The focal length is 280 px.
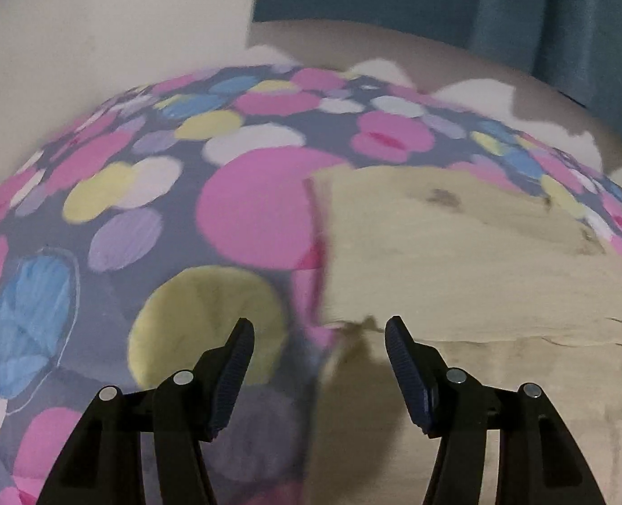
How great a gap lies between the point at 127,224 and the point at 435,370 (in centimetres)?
24.7

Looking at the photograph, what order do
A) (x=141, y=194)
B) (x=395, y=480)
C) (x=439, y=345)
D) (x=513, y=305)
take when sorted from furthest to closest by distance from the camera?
1. (x=141, y=194)
2. (x=513, y=305)
3. (x=439, y=345)
4. (x=395, y=480)

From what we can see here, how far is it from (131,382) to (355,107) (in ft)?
1.550

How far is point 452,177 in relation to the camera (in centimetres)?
28.6

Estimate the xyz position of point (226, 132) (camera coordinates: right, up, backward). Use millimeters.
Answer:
(-112, 157, -324)

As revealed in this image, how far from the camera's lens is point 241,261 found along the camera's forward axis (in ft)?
0.599

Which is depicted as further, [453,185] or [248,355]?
[453,185]

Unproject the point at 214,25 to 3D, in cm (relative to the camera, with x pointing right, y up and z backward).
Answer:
(-25.3, 57.4, -48.4)

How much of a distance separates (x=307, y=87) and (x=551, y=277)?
1.711 feet

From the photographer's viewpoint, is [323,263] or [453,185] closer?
[323,263]

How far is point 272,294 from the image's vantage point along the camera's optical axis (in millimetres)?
166

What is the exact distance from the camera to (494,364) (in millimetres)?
132

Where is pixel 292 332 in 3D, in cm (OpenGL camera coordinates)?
(-1.1, -4.4, -14.8)

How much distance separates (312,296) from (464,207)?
19.2cm

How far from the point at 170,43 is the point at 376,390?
861 mm

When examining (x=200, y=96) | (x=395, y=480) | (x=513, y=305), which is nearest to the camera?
(x=395, y=480)

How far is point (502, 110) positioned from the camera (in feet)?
1.726

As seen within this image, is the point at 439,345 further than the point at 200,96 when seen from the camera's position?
No

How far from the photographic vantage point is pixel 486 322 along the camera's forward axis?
154mm

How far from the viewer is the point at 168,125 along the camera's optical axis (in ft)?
1.138

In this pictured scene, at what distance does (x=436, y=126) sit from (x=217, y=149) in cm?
35.1

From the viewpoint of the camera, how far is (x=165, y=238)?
0.194 m

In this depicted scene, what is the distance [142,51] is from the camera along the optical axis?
0.519 meters
